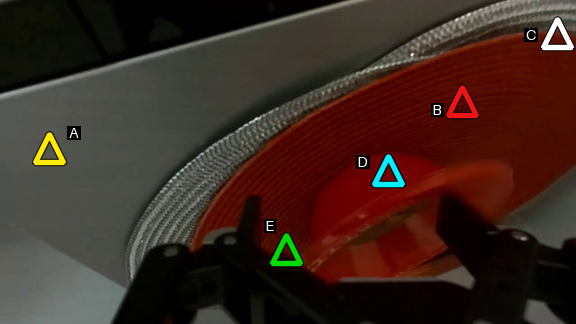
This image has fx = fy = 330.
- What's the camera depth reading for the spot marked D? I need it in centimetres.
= 19.2
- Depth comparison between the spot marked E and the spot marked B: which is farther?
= spot marked E
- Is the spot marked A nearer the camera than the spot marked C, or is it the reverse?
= spot marked A
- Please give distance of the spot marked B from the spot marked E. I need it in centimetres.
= 15.9
